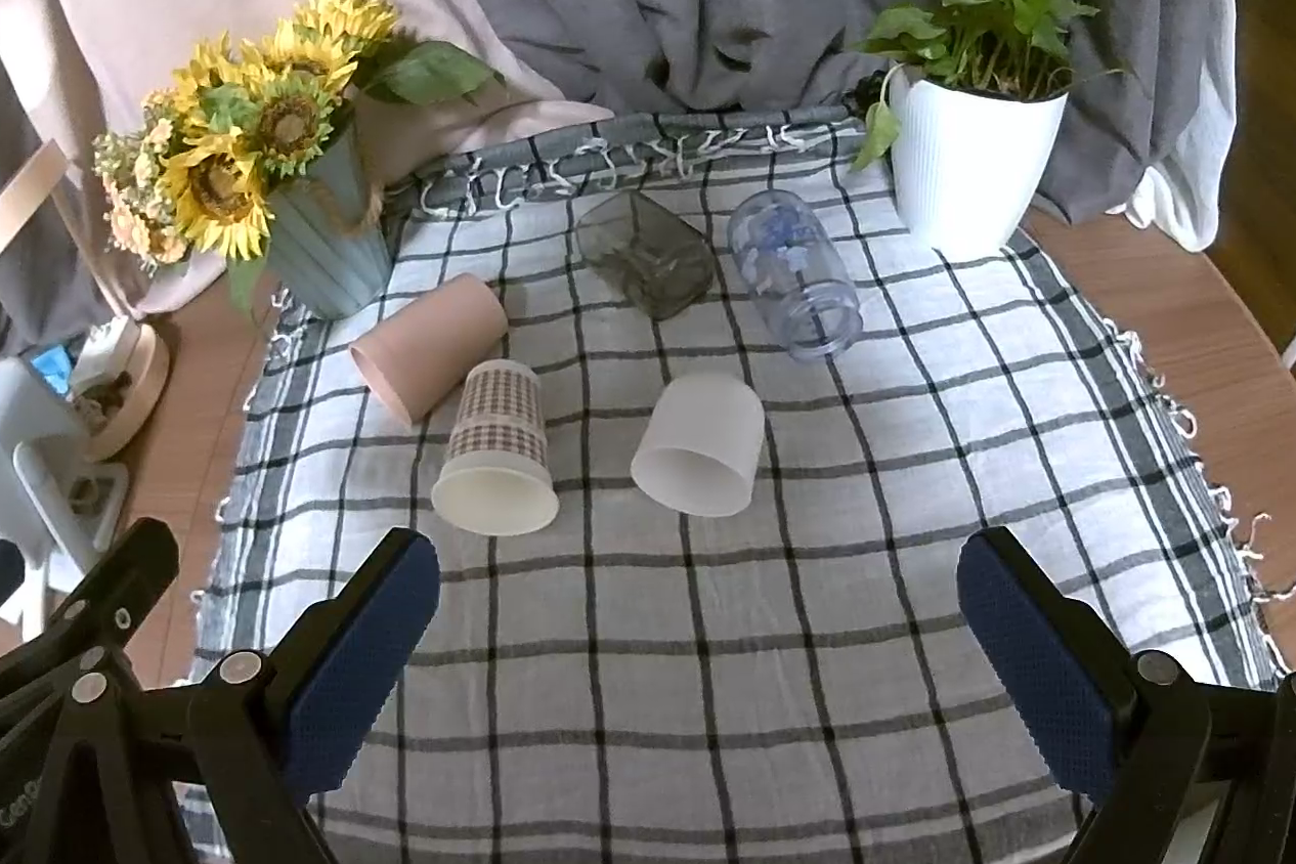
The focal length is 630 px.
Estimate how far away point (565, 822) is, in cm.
25.5
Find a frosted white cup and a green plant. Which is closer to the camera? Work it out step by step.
Frosted white cup: at (700, 444), depth ≈ 32.6 cm
Green plant: at (996, 29), depth ≈ 37.9 cm
Comparison: 32.6 < 37.9
Closer: frosted white cup
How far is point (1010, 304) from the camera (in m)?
0.451
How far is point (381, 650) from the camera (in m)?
0.082
